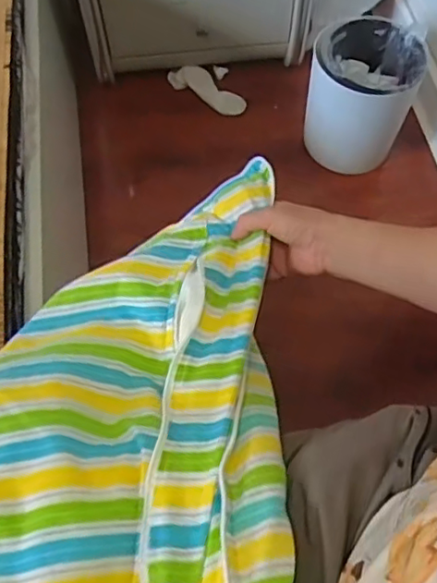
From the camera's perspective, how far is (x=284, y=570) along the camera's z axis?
41.6 centimetres

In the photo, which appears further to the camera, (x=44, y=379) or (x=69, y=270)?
(x=69, y=270)

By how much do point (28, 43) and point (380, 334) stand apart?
788mm

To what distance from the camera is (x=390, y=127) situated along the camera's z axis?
1.111 m

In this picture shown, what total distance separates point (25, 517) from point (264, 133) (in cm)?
107.5

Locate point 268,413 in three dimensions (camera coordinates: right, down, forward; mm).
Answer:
(42, 99, 507)

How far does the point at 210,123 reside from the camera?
4.403ft

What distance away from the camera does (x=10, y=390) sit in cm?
48.7

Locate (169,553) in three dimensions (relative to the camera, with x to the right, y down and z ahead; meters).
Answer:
(-0.032, 0.178, 0.438)

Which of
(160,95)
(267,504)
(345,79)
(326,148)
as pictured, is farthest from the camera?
(160,95)

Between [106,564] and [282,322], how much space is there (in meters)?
0.736

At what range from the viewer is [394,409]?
0.479m

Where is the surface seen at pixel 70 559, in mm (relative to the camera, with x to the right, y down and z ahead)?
(-95, 173, 421)

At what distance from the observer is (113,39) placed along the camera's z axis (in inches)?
48.15

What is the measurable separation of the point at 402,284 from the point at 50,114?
93.5 centimetres

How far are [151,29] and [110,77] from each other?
163 millimetres

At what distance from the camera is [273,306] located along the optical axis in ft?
3.608

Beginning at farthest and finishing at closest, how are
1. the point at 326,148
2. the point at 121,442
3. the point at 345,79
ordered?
1. the point at 326,148
2. the point at 345,79
3. the point at 121,442

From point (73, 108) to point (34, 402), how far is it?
3.082ft

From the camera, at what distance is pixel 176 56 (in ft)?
4.238

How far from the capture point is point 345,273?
0.546 metres

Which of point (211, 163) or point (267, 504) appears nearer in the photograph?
point (267, 504)
